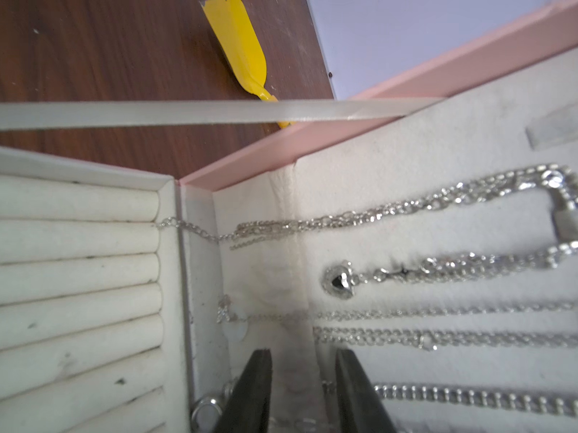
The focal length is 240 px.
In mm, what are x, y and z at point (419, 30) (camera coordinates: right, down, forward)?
(207, -275, 384)

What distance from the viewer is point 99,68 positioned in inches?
7.23

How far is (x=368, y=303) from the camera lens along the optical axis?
8.5 centimetres

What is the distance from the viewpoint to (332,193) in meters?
0.098

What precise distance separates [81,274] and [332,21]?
1.813ft

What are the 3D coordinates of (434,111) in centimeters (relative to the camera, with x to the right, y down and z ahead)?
(4.9, -3.3, 8.1)

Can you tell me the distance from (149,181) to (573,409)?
166mm

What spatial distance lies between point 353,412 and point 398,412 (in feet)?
0.078

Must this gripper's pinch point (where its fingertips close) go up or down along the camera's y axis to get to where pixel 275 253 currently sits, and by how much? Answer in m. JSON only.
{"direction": "up", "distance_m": 0.036}

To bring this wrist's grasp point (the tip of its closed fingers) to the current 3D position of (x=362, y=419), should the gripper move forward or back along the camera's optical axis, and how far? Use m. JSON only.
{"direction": "back", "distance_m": 0.032}

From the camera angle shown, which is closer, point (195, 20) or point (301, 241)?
point (301, 241)

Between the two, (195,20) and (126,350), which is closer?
(126,350)

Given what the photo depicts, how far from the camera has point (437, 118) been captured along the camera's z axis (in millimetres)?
81

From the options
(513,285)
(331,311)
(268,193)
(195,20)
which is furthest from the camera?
(195,20)

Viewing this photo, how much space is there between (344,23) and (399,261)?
0.517 m

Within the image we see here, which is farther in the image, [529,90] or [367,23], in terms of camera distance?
[367,23]

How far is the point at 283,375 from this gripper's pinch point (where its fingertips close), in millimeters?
12

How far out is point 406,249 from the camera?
8.1 cm

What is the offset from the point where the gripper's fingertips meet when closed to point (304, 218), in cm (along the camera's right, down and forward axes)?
(0.5, -5.0, 0.8)

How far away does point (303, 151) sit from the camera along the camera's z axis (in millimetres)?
102

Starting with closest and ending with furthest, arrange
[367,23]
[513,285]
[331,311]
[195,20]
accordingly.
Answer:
[513,285] < [331,311] < [195,20] < [367,23]

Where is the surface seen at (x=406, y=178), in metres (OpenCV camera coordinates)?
(0.041, -0.012, 0.084)

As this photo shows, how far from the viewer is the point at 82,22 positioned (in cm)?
18.2

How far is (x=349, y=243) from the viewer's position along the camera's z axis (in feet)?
0.299

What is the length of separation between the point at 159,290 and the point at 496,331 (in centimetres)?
12.9

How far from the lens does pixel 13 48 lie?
15.0 centimetres

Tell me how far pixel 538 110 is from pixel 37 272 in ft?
0.544
